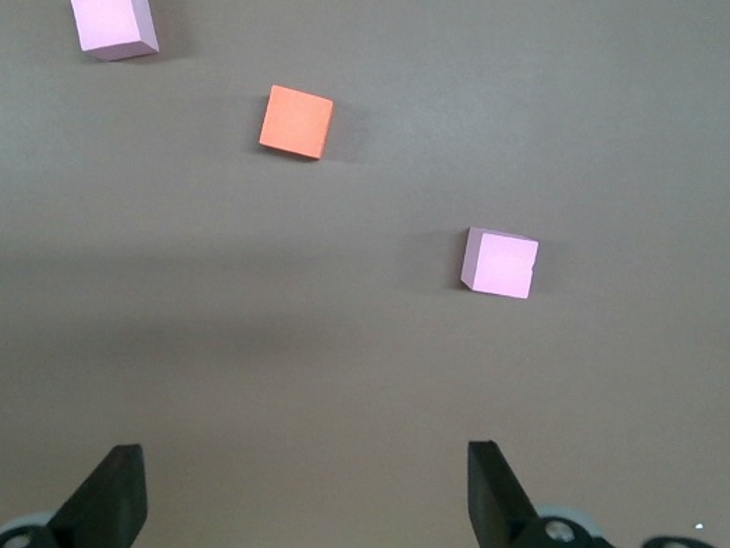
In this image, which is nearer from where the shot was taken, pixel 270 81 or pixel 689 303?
pixel 270 81

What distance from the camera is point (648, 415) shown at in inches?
26.86

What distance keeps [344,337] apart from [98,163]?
338 millimetres

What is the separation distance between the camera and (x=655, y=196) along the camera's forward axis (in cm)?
63.3

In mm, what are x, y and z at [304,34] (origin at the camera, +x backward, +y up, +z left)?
(-581, 259, 65)

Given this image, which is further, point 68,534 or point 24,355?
point 24,355

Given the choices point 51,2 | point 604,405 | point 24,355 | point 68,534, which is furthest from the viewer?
point 604,405

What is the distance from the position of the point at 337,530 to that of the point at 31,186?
542 mm

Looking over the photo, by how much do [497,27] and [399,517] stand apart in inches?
23.06

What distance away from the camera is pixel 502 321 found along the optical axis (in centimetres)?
65.1

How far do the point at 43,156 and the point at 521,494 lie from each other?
0.633 metres

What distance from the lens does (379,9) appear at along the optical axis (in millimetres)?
580

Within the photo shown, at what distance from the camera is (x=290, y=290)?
0.630 metres

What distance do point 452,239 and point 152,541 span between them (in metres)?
0.519

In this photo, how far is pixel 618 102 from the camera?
61.1cm

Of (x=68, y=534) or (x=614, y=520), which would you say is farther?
(x=614, y=520)

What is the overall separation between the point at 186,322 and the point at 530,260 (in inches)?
15.28

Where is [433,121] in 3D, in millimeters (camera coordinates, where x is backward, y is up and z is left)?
(-605, 169, -76)

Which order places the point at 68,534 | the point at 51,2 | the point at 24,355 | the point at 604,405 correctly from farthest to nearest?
the point at 604,405, the point at 24,355, the point at 51,2, the point at 68,534

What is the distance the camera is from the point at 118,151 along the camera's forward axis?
59.2cm

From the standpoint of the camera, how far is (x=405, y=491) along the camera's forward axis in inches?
26.91

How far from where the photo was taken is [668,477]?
69.9 cm

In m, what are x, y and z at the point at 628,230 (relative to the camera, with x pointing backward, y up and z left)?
(-0.639, 0.050, -0.302)
